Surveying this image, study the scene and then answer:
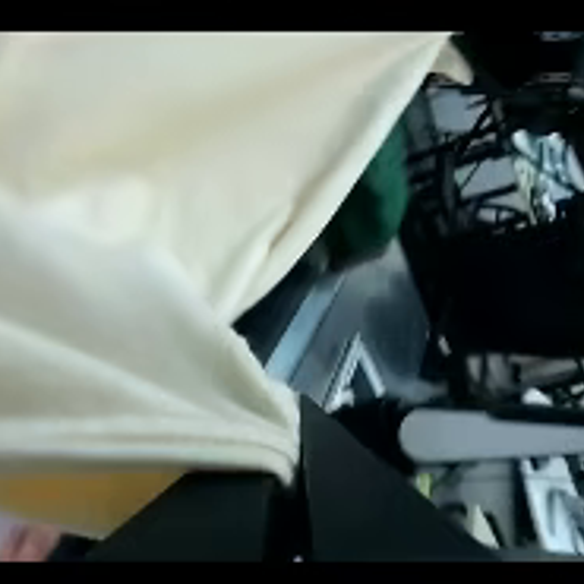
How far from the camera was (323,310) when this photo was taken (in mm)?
973

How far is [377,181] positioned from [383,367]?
0.324m

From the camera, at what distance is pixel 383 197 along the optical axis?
0.913 metres

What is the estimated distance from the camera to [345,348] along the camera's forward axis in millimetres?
1001

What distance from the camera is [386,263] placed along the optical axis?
1.255 metres

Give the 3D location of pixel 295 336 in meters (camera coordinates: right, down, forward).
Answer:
(0.004, 0.052, 0.885)

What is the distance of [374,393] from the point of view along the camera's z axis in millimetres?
1025

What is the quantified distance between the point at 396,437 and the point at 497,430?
0.104 m

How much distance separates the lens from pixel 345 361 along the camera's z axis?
38.01 inches

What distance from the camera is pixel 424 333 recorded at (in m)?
1.343

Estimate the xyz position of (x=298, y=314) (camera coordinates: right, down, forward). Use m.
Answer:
(0.008, 0.027, 0.910)

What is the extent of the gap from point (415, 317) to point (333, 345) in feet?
1.238

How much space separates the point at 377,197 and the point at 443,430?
0.941 feet

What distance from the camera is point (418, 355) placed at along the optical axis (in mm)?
1275

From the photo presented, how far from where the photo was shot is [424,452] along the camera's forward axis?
0.793 metres

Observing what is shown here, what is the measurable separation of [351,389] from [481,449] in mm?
226

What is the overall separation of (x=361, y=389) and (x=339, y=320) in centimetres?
9.7

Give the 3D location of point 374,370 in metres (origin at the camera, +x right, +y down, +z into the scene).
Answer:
(0.115, 0.111, 1.061)
